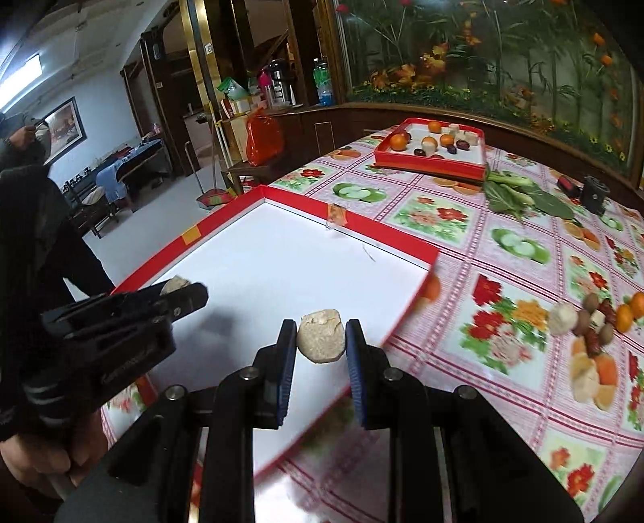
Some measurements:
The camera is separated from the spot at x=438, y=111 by 0.93 m.
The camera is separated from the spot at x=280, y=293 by 0.23 m.
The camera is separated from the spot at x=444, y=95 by 0.91 m.
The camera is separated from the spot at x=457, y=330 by 0.18 m.
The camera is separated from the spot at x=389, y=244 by 0.24 m.
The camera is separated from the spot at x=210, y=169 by 3.03 m.
